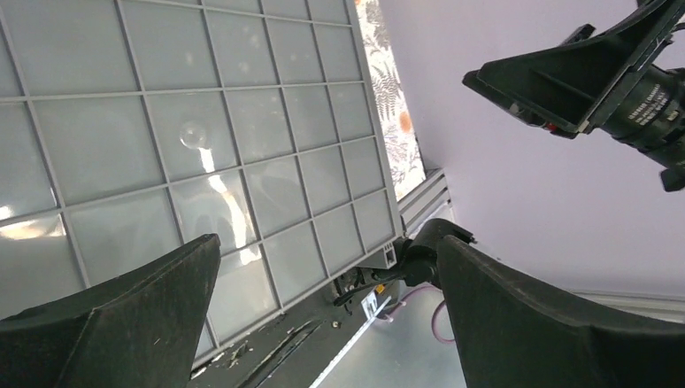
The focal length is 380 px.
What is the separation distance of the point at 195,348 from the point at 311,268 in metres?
0.160

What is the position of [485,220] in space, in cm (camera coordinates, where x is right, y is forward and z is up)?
(30.8, 82.8, -5.7)

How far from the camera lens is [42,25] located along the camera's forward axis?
167 mm

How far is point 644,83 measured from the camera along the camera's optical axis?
284 millimetres

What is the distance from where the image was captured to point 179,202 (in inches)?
8.27

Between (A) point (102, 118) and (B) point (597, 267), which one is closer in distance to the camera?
(A) point (102, 118)

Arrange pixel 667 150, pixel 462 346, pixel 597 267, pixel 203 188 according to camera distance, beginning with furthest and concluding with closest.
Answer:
pixel 597 267, pixel 667 150, pixel 203 188, pixel 462 346

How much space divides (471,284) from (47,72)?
0.649 feet

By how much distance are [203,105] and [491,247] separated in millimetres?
765

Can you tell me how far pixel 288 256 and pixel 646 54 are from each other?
0.279 metres

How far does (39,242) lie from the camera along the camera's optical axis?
160mm

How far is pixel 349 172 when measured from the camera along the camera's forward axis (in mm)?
326

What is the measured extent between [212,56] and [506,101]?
0.224 m

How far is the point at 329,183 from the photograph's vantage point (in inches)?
12.05

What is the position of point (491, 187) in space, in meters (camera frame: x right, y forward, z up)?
(0.308, 0.792, 0.014)

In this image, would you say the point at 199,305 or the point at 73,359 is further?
the point at 199,305

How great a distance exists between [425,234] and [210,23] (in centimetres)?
38.9

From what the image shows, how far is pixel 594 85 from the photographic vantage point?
274 millimetres

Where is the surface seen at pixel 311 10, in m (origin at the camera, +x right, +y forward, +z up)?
(-0.026, 0.306, 0.149)

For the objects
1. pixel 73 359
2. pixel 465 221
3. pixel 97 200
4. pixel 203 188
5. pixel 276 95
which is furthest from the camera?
pixel 465 221

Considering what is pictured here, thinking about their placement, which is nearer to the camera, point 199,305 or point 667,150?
point 199,305

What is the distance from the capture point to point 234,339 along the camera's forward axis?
224 mm

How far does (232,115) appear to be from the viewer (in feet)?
0.792
